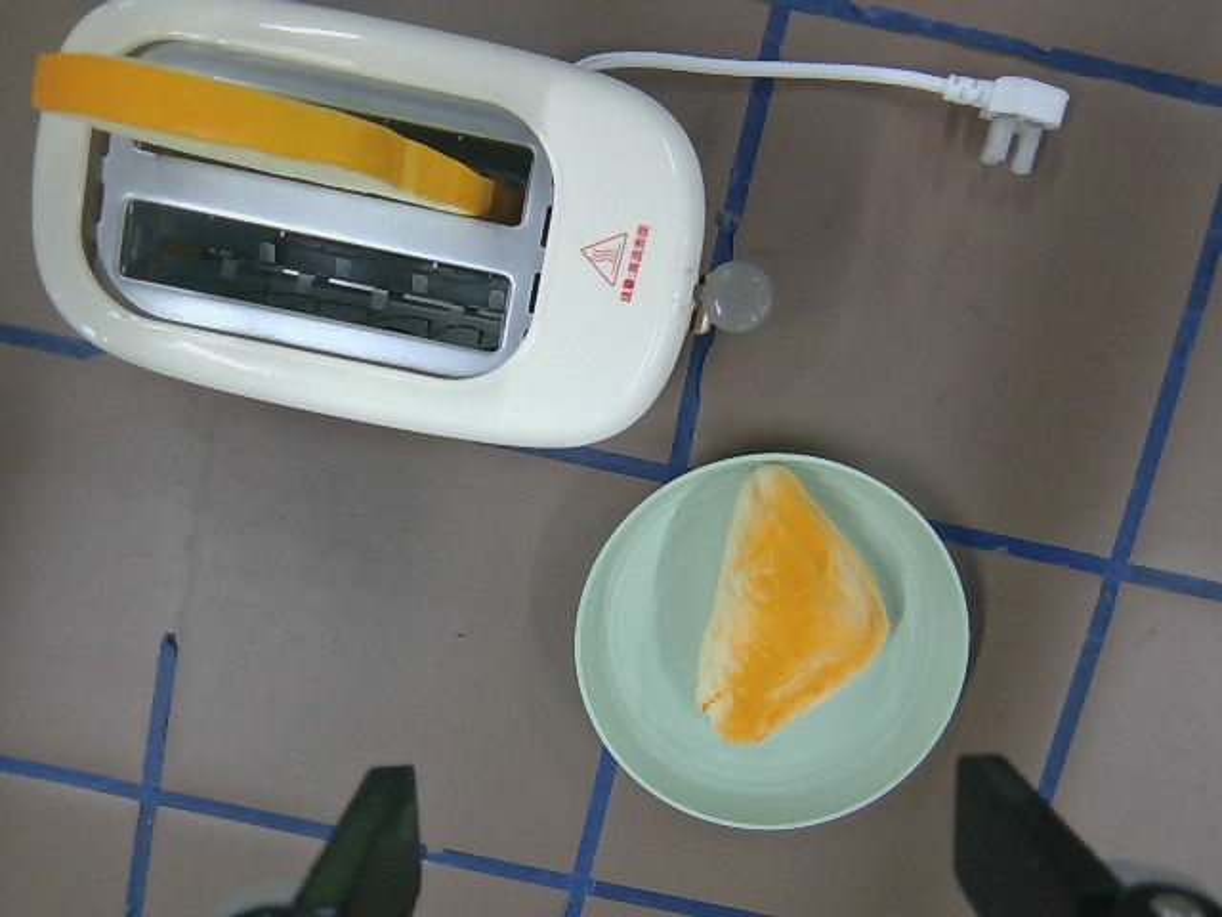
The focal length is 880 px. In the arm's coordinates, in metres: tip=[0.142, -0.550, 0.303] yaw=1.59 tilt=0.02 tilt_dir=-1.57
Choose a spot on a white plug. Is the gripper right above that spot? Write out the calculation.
White plug: pixel (1024, 106)
Where the gripper would land: (653, 520)
Error right in the image ≈ 0.174 m
Error up in the image ≈ 0.195 m
Image right, in the arm's axes = (cos(yaw), sin(yaw)) = (cos(1.59), sin(1.59)) = (-0.019, 1.000)
Image up, in the arm's axes = (-sin(yaw), cos(yaw)) = (-1.000, -0.019)
Move = error right · image right + error up · image up = 0.174 · (-0.019, 1.000) + 0.195 · (-1.000, -0.019) = (-0.198, 0.170) m
Target = tip + move = (0.142, -0.550) + (-0.198, 0.170) = (-0.056, -0.380) m
Length of the move = √((-0.198)² + 0.170²) = 0.261 m
Lined up (within 0.02 m)? 0.261 ≥ 0.02, so no
